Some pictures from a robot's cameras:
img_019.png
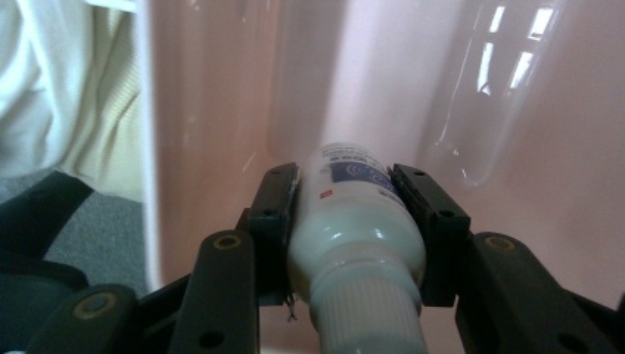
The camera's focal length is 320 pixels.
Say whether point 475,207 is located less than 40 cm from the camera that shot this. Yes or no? yes
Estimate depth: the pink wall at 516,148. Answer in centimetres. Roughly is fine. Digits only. 19
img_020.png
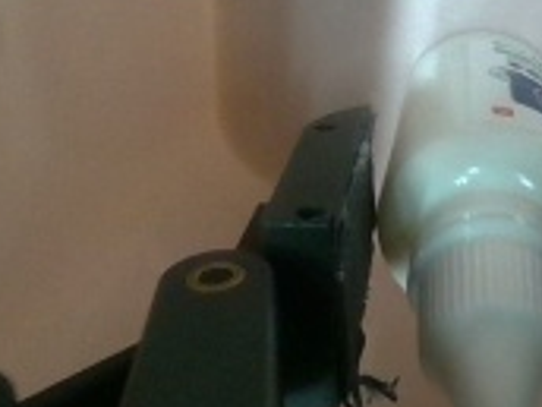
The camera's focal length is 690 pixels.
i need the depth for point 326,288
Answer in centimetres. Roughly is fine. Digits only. 8
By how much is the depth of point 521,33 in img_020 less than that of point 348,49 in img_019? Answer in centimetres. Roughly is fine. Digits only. 5
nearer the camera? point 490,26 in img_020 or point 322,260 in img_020 point 322,260 in img_020
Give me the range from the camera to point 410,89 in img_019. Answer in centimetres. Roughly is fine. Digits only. 18
